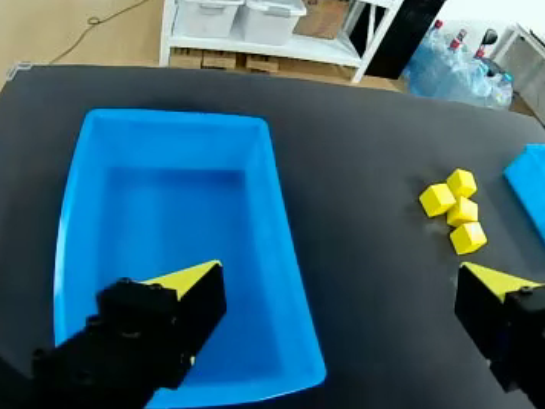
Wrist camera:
From the camera's viewpoint, the closer of the surface at x=339, y=97 and the surface at x=138, y=126 is the surface at x=138, y=126.
Out of the surface at x=300, y=3 and the surface at x=141, y=8, closest to the camera is the surface at x=300, y=3.
In camera coordinates, the surface at x=515, y=14 has a depth of 170 cm.
The surface at x=138, y=126 and the surface at x=423, y=89 sit about 192 cm from each other.
Of the surface at x=496, y=224 and the surface at x=423, y=89, the more remote from the camera is the surface at x=423, y=89.
